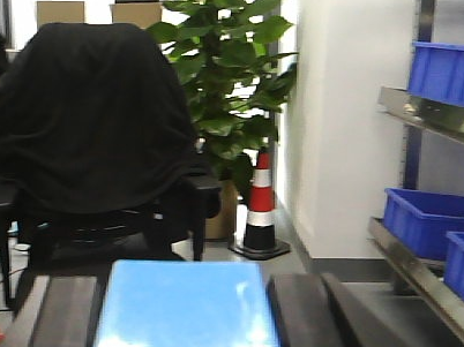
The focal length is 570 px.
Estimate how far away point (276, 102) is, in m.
2.757
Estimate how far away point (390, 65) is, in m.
2.241
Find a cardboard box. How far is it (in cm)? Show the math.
Position in the image: (143, 14)
Edges: (112, 15), (161, 15)
Apparent size = 161 - 112 = 49 px
Real size: about 23.6 cm
Depth = focal length * real size / apparent size = 570 * 23.6 / 49 = 274.5 cm
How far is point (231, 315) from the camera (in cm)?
9.2
